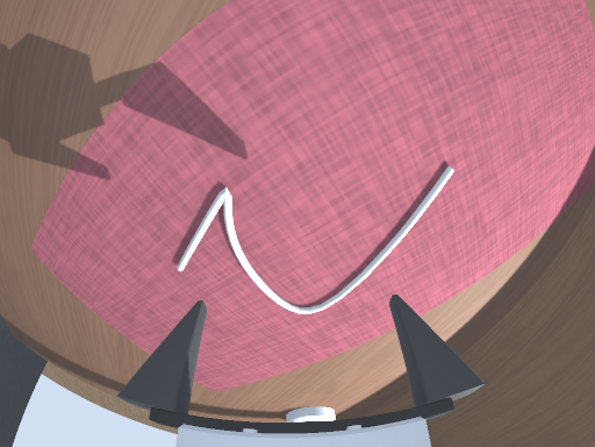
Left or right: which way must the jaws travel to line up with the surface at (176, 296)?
Left
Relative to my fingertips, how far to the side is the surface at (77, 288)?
Left 24.5 cm
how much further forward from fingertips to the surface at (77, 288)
Approximately 5.4 cm
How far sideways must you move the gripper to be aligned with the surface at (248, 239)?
Left 3.5 cm
